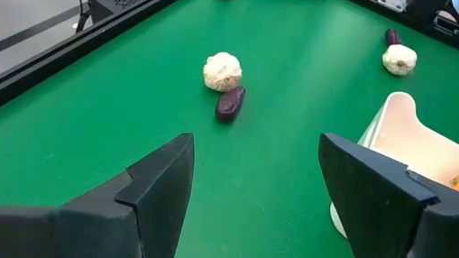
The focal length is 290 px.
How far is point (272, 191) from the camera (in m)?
0.284
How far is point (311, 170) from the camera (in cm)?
30.7
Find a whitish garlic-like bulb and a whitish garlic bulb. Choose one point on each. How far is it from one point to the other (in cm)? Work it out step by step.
Whitish garlic-like bulb: at (399, 57), depth ≈ 42.7 cm
Whitish garlic bulb: at (223, 71), depth ≈ 33.4 cm
Offset across the image ≈ 25.9 cm
Depth offset = 42.7 − 33.4 = 9.3 cm
Total distance = √(offset across the image² + depth offset²) = √(25.9² + 9.3²) = 27.5 cm
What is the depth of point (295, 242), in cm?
25.6
